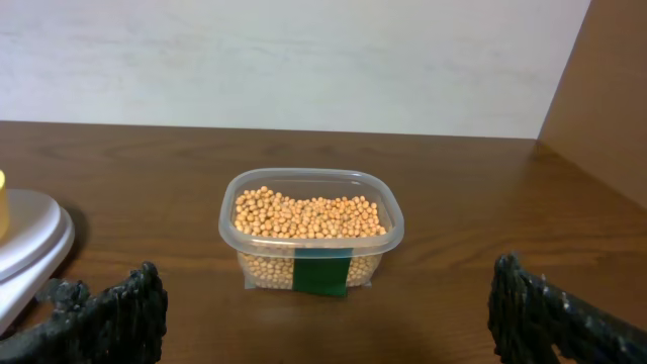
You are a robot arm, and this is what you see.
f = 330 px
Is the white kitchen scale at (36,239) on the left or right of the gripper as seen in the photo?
left
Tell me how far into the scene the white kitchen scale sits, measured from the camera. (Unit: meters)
0.278 m
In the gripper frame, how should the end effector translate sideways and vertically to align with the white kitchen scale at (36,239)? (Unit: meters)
left: 0.244 m, down: 0.090 m
